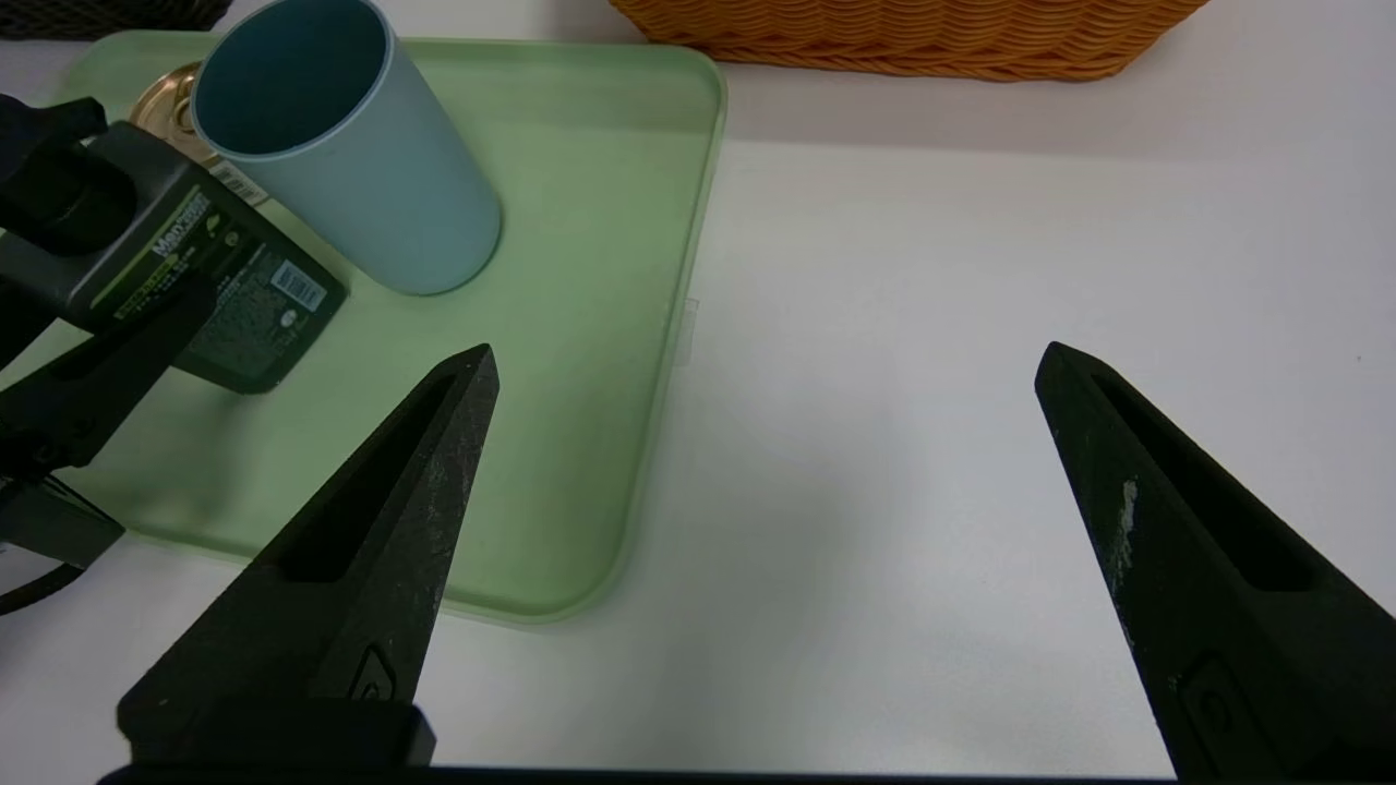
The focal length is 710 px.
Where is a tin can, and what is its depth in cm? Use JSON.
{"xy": [171, 99], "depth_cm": 34.0}
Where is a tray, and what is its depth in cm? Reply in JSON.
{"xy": [589, 121], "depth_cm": 34.2}
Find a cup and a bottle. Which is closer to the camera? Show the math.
Cup: pixel (317, 107), depth ≈ 27.5 cm
Bottle: pixel (123, 219), depth ≈ 22.5 cm
Comparison: 22.5 < 27.5
Answer: bottle
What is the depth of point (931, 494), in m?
0.259
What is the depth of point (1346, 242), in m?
0.270
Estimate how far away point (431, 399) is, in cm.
10.4
